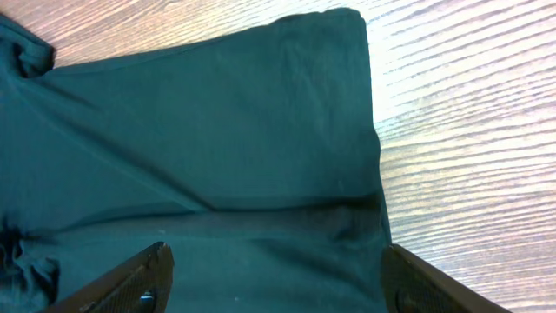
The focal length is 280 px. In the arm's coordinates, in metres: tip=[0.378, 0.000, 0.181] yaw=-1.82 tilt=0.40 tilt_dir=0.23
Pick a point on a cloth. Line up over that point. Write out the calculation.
Cloth: at (195, 146)
Spot straight below the gripper: (313, 176)
Error right in the image ≈ -0.126 m
Error up in the image ≈ 0.029 m
Image right, in the arm's axes = (cos(yaw), sin(yaw)) = (cos(-1.82), sin(-1.82)) = (-0.247, -0.969)
Image up, in the arm's axes = (-sin(yaw), cos(yaw)) = (0.969, -0.247)
Move = error right · image right + error up · image up = -0.126 · (-0.247, -0.969) + 0.029 · (0.969, -0.247) = (0.059, 0.115) m
Target = tip + move = (0.378, 0.000) + (0.059, 0.115) = (0.437, 0.115) m
Distance to move = √(0.059² + 0.115²) = 0.129 m
Lined up already (within 0.02 m)? 0.129 ≥ 0.02, so no
